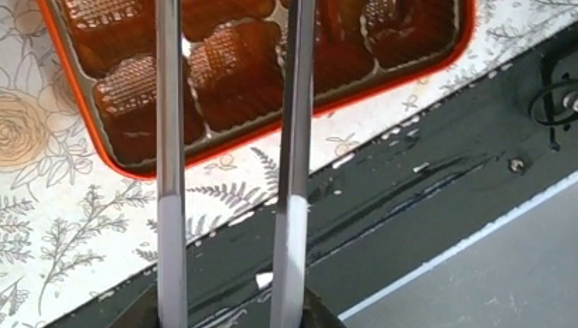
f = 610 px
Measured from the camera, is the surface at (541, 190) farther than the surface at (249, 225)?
Yes
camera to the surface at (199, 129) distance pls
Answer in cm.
27.5cm
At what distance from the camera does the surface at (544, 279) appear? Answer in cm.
52.7cm
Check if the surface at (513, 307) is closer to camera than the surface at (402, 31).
No
